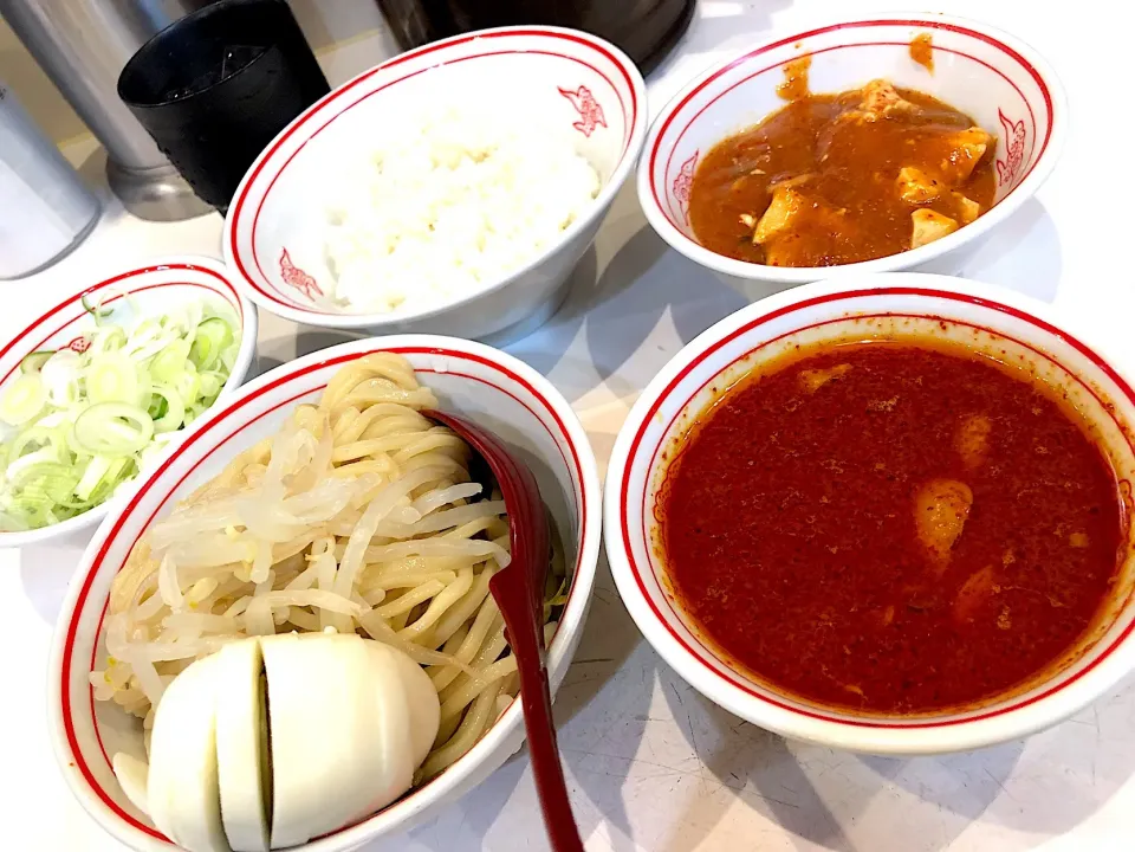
which is larger the sliced green onion at (114, 428) or the white ceramic bowl at (841, 68)
the white ceramic bowl
How long is the bowl of white rice at (443, 187) physically?
about 158 mm
Report the depth value at the bowl of white rice at (443, 187).
about 413 mm
How long would the small bowl of mapo tofu at (851, 150) be if I held it up to a ruler?
about 138 mm
Work out how far the sliced green onion at (114, 428) is from the camera's viewpoint.
about 374 mm
